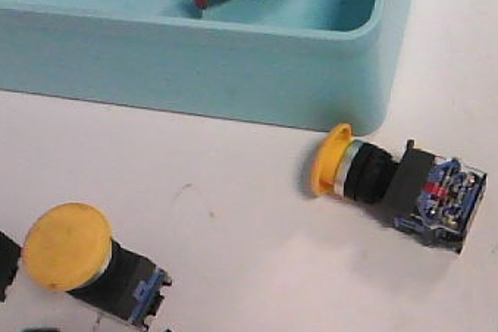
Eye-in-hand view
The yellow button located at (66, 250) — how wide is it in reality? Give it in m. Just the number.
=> 0.04
